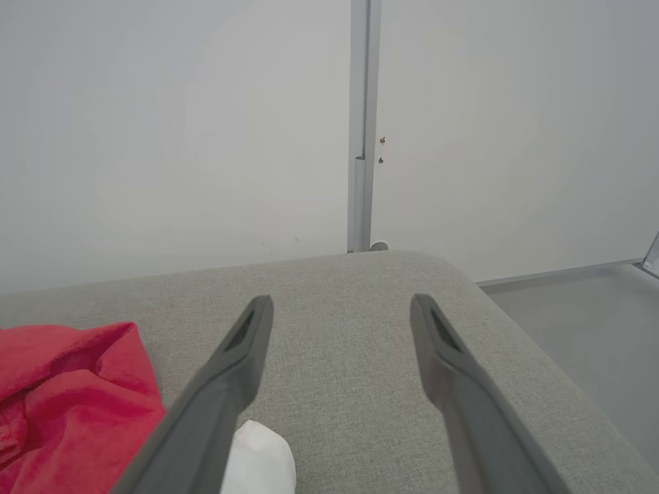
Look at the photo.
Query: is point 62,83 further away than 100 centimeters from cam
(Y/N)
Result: N
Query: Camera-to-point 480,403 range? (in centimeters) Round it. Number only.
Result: 7
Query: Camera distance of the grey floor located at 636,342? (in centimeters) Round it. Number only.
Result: 91
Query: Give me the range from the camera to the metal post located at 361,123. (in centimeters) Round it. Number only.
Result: 65
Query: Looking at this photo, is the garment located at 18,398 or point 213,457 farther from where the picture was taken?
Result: garment located at 18,398
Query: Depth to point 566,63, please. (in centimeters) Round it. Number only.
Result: 69
